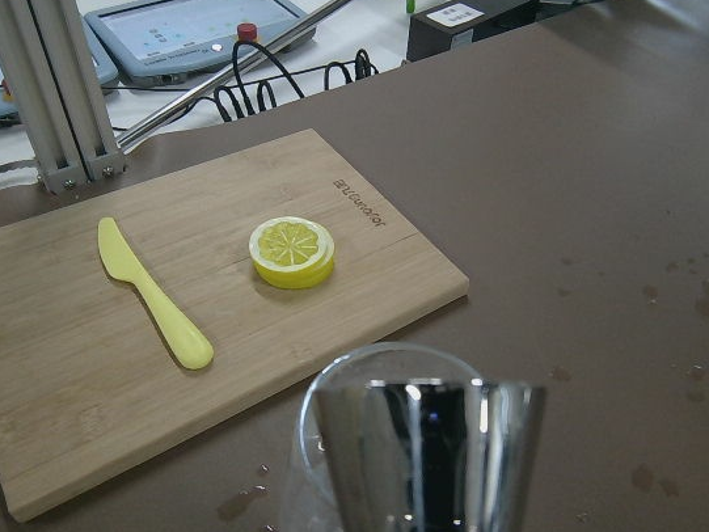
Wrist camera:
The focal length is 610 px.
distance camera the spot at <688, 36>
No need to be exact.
82 cm
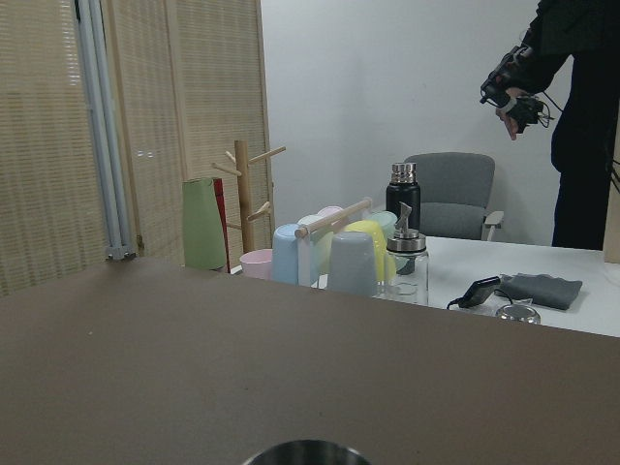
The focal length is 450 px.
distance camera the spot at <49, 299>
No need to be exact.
61 cm
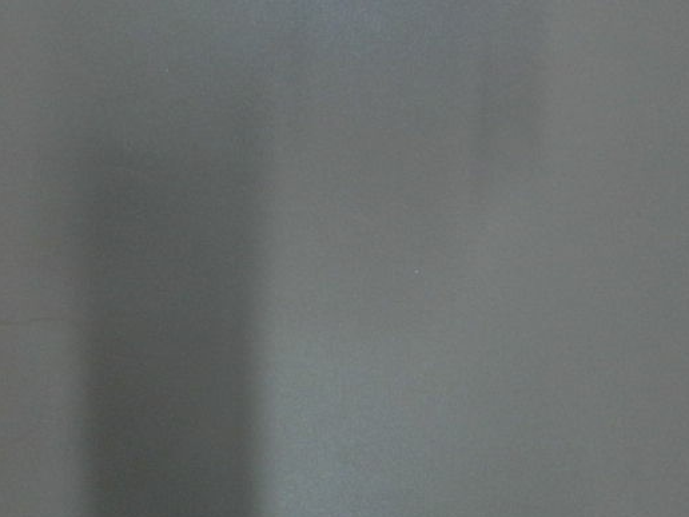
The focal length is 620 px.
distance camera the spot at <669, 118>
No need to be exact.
34 cm
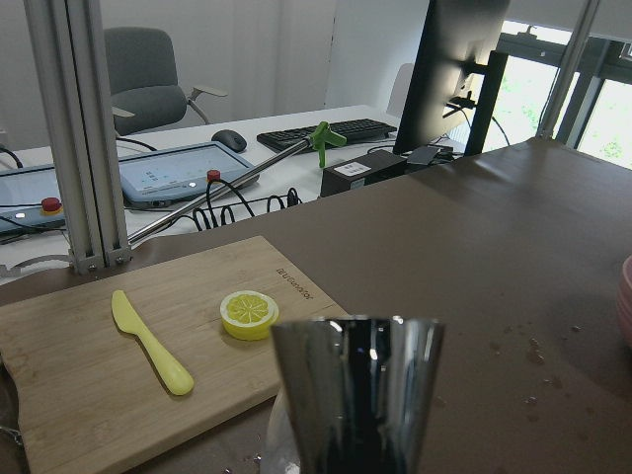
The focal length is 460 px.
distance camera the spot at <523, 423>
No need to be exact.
45 cm
